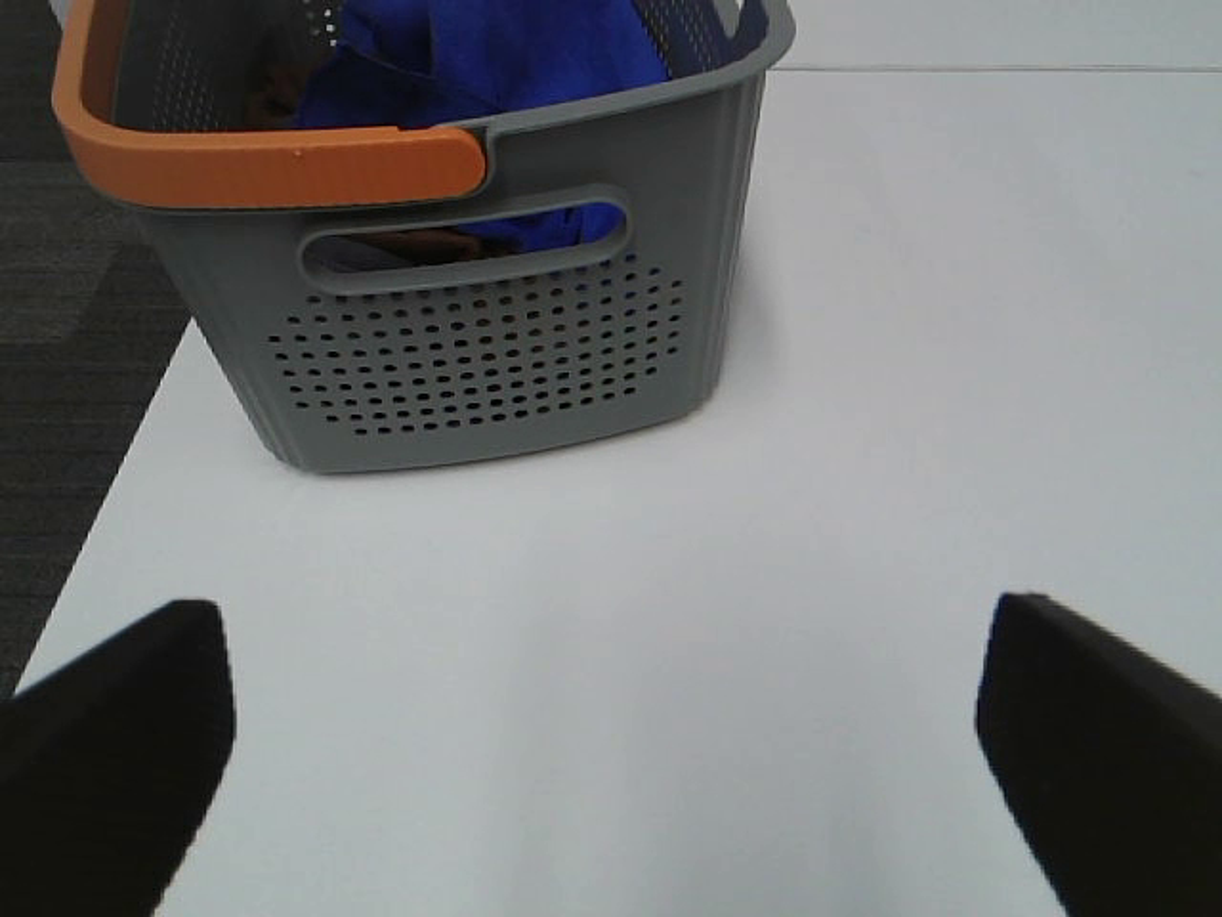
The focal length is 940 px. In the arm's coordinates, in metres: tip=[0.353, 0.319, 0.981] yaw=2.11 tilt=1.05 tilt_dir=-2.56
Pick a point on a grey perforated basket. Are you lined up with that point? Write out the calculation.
Grey perforated basket: pixel (478, 356)
Where the gripper would land if it went straight down: below the picture
Offset right in the picture ≈ -0.062 m
Offset up in the picture ≈ 0.219 m
Picture right, in the arm's axes = (cos(yaw), sin(yaw)) = (cos(2.11), sin(2.11)) = (-0.513, 0.858)
Picture up, in the arm's axes = (-sin(yaw), cos(yaw)) = (-0.858, -0.513)
Move = offset right * picture right + offset up * picture up = -0.062 * (-0.513, 0.858) + 0.219 * (-0.858, -0.513) = (-0.156, -0.166) m
New position = tip + move = (0.353, 0.319) + (-0.156, -0.166) = (0.197, 0.153) m
Length of the move = sqrt((-0.156)^2 + (-0.166)^2) = 0.228 m
Lined up (within 0.02 m)? 0.228 >= 0.02, so no
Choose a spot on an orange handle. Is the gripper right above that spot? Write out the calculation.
Orange handle: pixel (251, 161)
Where the gripper would land if it went straight down: below the picture
Offset right in the picture ≈ -0.117 m
Offset up in the picture ≈ 0.204 m
Picture right, in the arm's axes = (cos(yaw), sin(yaw)) = (cos(2.11), sin(2.11)) = (-0.513, 0.858)
Picture up, in the arm's axes = (-sin(yaw), cos(yaw)) = (-0.858, -0.513)
Move = offset right * picture right + offset up * picture up = -0.117 * (-0.513, 0.858) + 0.204 * (-0.858, -0.513) = (-0.115, -0.205) m
New position = tip + move = (0.353, 0.319) + (-0.115, -0.205) = (0.238, 0.114) m
Length of the move = sqrt((-0.115)^2 + (-0.205)^2) = 0.235 m
Lined up (within 0.02 m)? 0.235 >= 0.02, so no
